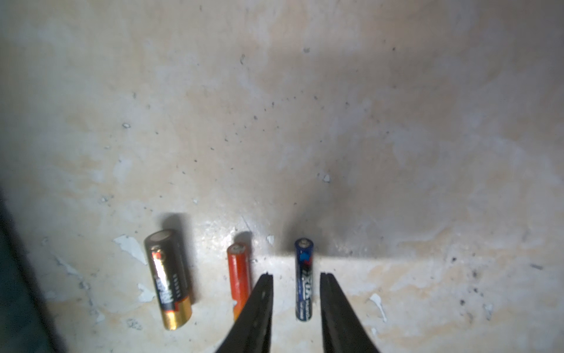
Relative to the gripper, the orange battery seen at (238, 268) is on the left.
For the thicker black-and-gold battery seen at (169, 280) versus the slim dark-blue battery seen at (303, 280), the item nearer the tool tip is the slim dark-blue battery.
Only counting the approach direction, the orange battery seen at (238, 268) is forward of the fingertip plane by 0.8 cm.
